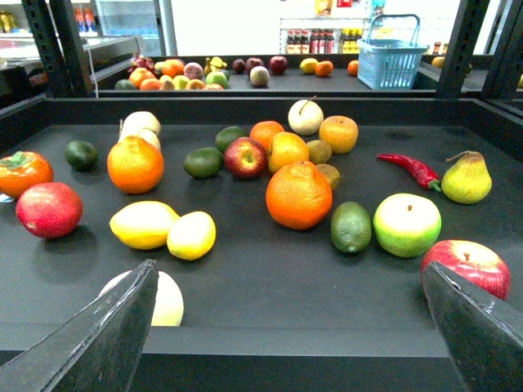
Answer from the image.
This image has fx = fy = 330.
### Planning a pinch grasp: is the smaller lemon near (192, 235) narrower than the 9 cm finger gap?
Yep.

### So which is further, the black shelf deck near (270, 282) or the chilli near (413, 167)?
The chilli.

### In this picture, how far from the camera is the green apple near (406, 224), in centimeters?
42.6 cm.

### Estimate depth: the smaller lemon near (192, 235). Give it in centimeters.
43.3 cm.

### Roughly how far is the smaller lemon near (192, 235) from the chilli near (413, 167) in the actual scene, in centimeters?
47.8 cm.

